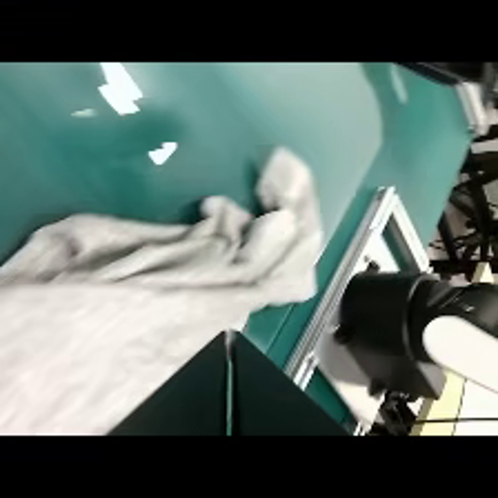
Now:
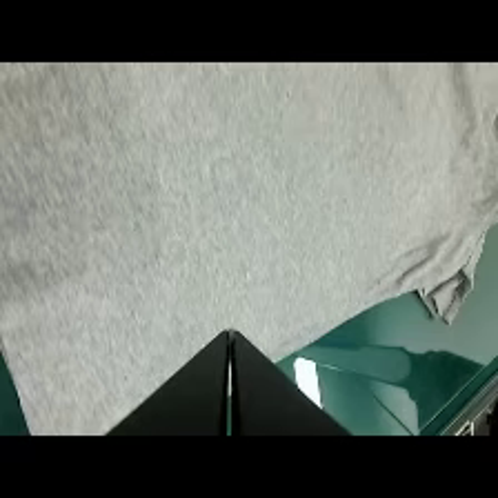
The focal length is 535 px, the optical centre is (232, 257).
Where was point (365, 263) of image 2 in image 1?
out of view
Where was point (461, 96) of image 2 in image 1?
out of view
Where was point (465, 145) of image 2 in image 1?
out of view
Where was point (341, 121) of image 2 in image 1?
out of view
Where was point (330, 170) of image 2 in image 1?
out of view
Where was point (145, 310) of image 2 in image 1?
out of view
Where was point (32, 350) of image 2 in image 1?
out of view
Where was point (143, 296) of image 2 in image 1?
out of view
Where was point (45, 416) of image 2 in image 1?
out of view
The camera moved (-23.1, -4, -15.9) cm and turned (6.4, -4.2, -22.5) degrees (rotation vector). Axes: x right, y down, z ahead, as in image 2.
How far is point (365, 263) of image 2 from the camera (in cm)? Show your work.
In image 1: out of view, so can't triangulate
Depth by eye ≈ 45.9 cm
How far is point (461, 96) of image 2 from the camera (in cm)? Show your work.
In image 1: out of view, so can't triangulate
Depth by eye ≈ 49.7 cm
